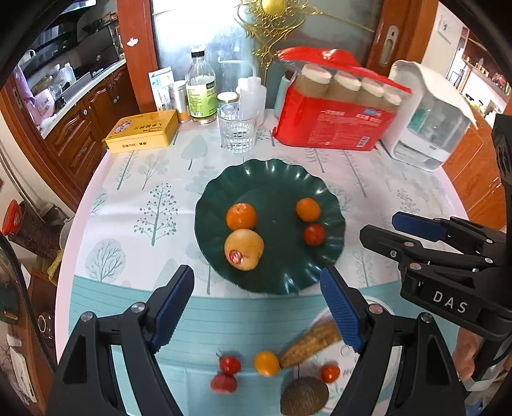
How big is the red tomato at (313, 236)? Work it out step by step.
True size ≈ 3.5 cm
Opposite edges: (313, 246), (315, 223)
Apparent size = √((315 - 313)² + (246 - 223)²) = 23 px
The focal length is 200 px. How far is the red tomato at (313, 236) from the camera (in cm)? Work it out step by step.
Distance = focal length × true size / apparent size = 200 × 3.5 / 23 = 30.4 cm
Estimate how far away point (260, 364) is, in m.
0.195
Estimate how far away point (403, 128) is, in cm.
35.7
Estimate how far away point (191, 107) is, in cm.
41.5
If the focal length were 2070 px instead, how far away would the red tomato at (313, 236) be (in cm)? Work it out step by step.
Distance = focal length × true size / apparent size = 2070 × 3.5 / 23 = 315.0 cm
